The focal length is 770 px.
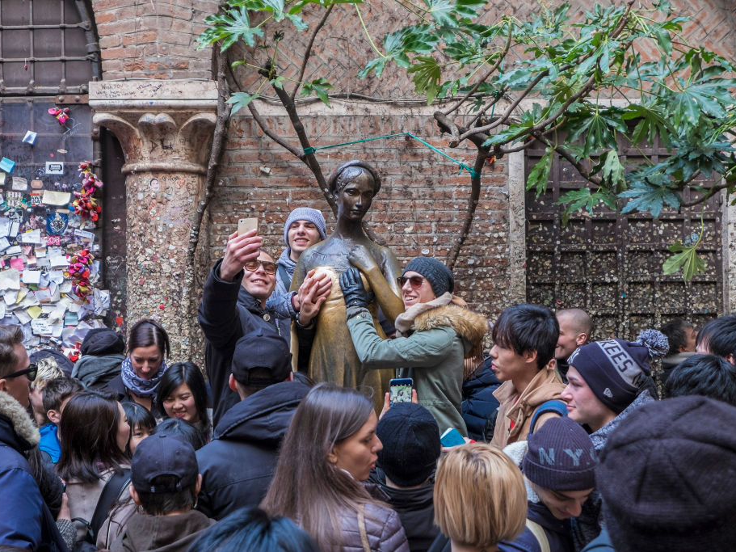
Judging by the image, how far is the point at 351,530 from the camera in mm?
1945

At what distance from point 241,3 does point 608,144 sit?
232 centimetres

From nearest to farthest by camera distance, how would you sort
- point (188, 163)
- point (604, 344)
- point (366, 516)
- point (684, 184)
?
point (366, 516) → point (604, 344) → point (684, 184) → point (188, 163)

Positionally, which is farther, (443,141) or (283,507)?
(443,141)

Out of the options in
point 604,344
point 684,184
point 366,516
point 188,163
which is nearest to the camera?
point 366,516

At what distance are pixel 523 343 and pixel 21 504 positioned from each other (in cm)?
192

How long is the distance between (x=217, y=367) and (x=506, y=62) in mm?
4086

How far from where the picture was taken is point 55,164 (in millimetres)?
6326

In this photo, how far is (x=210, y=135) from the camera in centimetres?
625

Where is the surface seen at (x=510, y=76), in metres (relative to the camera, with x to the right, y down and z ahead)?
(0.79, -1.11, 4.26)

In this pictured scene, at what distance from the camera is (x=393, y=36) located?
4724 millimetres

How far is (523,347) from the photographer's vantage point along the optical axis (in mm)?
3153

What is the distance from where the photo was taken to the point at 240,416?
8.38ft

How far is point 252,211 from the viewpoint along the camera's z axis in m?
6.40

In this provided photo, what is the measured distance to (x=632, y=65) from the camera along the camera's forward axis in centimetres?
427

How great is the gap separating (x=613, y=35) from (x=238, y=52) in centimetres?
336

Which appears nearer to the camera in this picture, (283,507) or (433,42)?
(283,507)

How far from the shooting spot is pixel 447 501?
1.94m

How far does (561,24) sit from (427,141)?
5.58ft

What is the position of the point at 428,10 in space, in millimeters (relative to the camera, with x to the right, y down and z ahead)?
(361, -1584, 4564)

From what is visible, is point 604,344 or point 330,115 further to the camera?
point 330,115

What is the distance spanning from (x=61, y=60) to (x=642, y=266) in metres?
5.19

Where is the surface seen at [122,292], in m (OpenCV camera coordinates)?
(-2.03, 0.14, 6.38)
